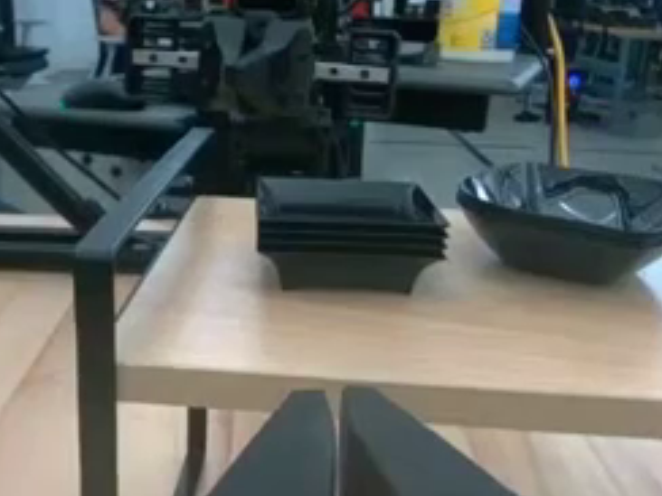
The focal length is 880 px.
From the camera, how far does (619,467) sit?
1.614 ft

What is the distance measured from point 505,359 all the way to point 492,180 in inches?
4.49

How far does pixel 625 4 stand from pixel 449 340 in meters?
5.38

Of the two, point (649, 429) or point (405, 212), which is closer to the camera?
point (649, 429)

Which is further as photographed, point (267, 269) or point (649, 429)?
point (267, 269)

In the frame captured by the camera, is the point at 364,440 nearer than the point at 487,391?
Yes

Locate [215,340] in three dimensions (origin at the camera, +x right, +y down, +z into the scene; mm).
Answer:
(-33, 26, 248)

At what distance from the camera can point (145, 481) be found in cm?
44.3

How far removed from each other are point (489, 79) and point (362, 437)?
3.390ft

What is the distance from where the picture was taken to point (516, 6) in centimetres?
123.9

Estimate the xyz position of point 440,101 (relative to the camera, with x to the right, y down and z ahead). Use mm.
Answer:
(128, -174, 1070)

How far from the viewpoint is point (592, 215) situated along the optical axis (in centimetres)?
32.0

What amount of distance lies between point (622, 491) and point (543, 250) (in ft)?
0.72

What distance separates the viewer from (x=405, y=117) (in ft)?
3.56

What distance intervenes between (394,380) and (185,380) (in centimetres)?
5.5

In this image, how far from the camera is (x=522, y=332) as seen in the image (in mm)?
270

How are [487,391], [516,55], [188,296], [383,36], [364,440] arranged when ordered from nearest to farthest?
[364,440], [487,391], [188,296], [383,36], [516,55]

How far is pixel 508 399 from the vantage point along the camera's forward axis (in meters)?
0.23

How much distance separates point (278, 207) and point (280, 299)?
3.9 cm

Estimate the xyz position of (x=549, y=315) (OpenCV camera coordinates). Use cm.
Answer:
(6.8, 2.2, 28.4)

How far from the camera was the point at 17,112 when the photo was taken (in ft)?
3.95

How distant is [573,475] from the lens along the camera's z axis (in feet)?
1.58

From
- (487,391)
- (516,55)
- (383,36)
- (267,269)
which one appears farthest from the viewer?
(516,55)
